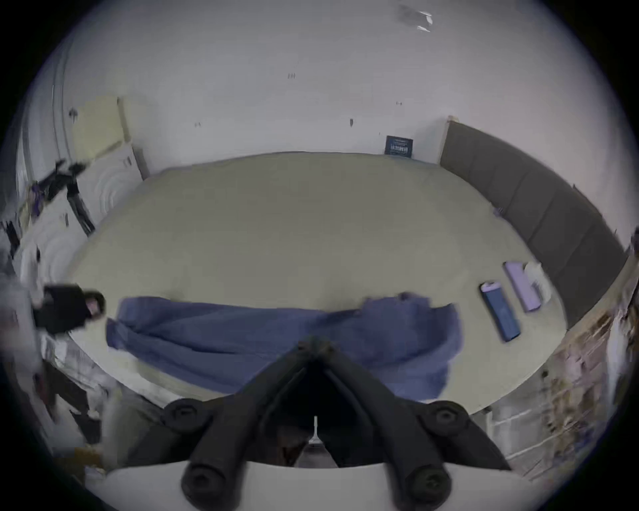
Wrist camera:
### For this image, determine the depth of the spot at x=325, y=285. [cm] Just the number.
34.5

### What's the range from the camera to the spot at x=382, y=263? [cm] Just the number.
38.0

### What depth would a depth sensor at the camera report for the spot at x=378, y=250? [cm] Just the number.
40.8

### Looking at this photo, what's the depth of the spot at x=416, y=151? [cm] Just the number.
97.8

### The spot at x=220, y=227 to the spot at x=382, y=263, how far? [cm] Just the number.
42.7

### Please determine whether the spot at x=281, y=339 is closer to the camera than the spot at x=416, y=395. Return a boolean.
False

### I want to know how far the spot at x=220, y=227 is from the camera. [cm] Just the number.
47.5

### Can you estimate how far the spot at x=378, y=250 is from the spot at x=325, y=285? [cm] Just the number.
15.1

